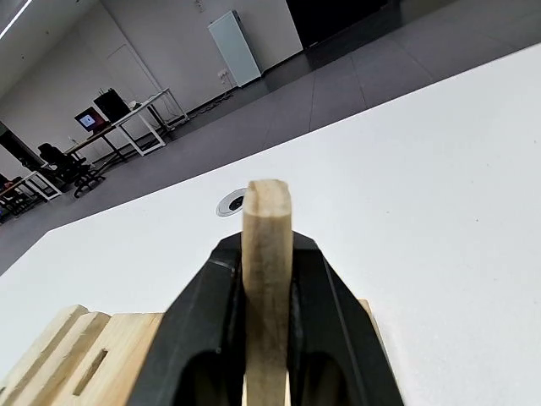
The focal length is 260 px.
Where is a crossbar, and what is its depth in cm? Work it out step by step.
Position in the image: (266, 279)
Edge pixels: (244, 292), (289, 292)
Size in pixels = 289 - 244 = 45 px
Actual size ≈ 1.2 cm
Distance = focal length × actual size / size in pixels = 260 × 1.2 / 45 = 6.9 cm
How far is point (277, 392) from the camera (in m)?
0.074
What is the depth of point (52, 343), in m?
0.256
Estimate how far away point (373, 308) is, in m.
0.165
